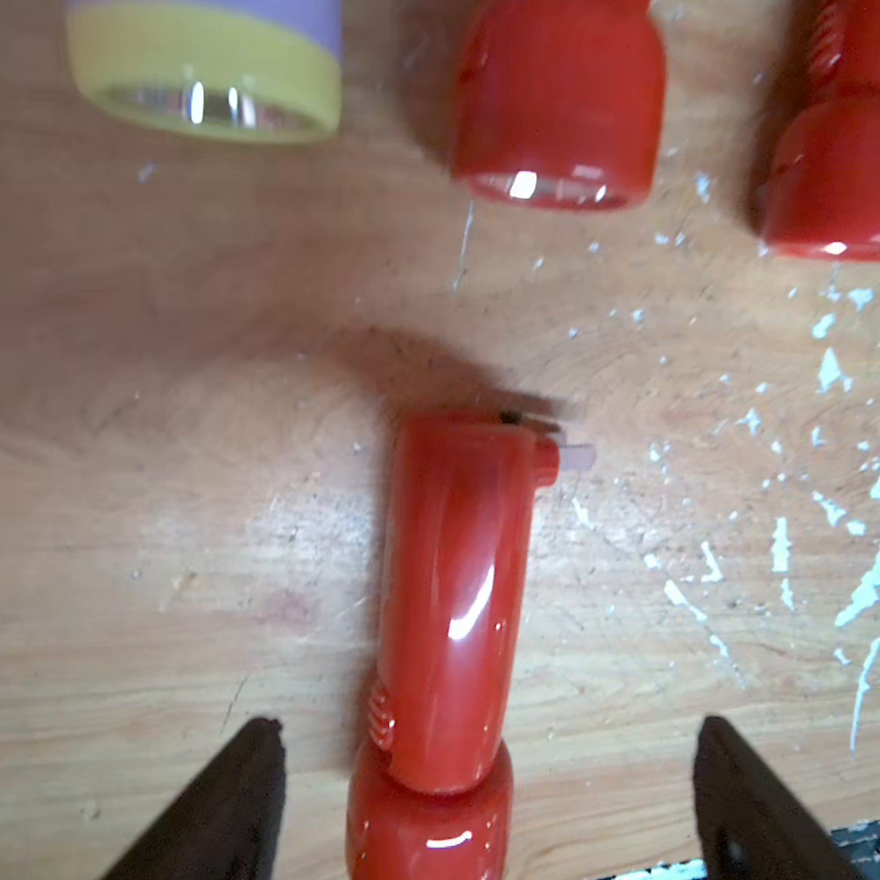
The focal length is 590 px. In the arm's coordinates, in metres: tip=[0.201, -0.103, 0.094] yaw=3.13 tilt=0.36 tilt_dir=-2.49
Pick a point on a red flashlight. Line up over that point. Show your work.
Red flashlight: at (443, 594)
Going straight down, the gripper lands at: (429, 598)
Error right in the picture ~ 0.003 m
Error up in the picture ~ 0.001 m
Picture right, in the arm's axes = (cos(yaw), sin(yaw)) = (cos(3.13), sin(3.13)) = (-1.000, 0.012)
Picture up, in the arm's axes = (-sin(yaw), cos(yaw)) = (-0.012, -1.000)
Move = error right * picture right + error up * picture up = 0.003 * (-1.000, 0.012) + 0.001 * (-0.012, -1.000) = (-0.003, -0.001) m
Target = tip + move = (0.201, -0.103) + (-0.003, -0.001) = (0.198, -0.104) m
Length of the move = sqrt((-0.003)**2 + (-0.001)**2) = 0.003 m
Already lined up (within 0.02 m)? 0.003 < 0.02, so yes
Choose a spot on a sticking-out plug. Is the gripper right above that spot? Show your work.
Sticking-out plug: at (573, 455)
Going straight down, the gripper lands at: (429, 598)
Error right in the picture ~ 0.051 m
Error up in the picture ~ 0.018 m
Picture right, in the arm's axes = (cos(yaw), sin(yaw)) = (cos(3.13), sin(3.13)) = (-1.000, 0.012)
Picture up, in the arm's axes = (-sin(yaw), cos(yaw)) = (-0.012, -1.000)
Move = error right * picture right + error up * picture up = 0.051 * (-1.000, 0.012) + 0.018 * (-0.012, -1.000) = (-0.051, -0.017) m
Target = tip + move = (0.201, -0.103) + (-0.051, -0.017) = (0.150, -0.120) m
Length of the move = sqrt((-0.051)**2 + (-0.017)**2) = 0.054 m
Lined up (within 0.02 m)? 0.054 >= 0.02, so no
